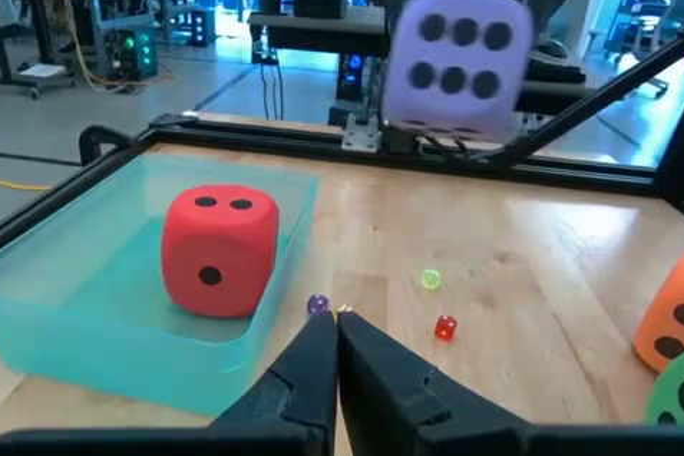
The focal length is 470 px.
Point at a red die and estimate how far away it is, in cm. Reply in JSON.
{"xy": [221, 218], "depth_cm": 32.2}
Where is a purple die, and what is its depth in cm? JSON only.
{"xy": [317, 298], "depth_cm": 37.5}
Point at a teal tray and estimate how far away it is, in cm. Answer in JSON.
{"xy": [81, 320], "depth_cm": 26.7}
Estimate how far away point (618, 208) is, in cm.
58.2
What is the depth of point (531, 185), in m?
0.634
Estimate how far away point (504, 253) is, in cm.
47.2
